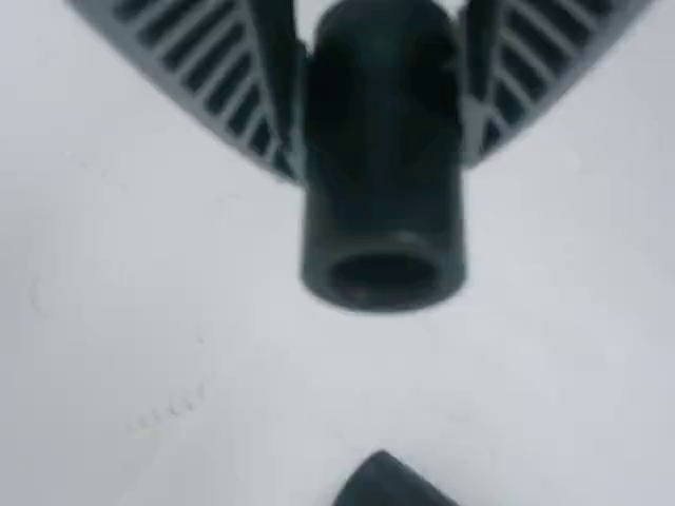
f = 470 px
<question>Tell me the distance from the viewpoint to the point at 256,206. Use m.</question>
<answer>0.196 metres.</answer>
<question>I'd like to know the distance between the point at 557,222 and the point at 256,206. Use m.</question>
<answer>0.127 metres.</answer>
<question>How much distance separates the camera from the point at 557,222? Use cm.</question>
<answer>20.4 centimetres.</answer>
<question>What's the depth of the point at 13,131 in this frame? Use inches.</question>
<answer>7.2 inches.</answer>
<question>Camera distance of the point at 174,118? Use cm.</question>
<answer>18.5 centimetres.</answer>
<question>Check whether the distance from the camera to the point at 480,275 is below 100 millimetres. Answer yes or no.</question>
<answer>No.</answer>
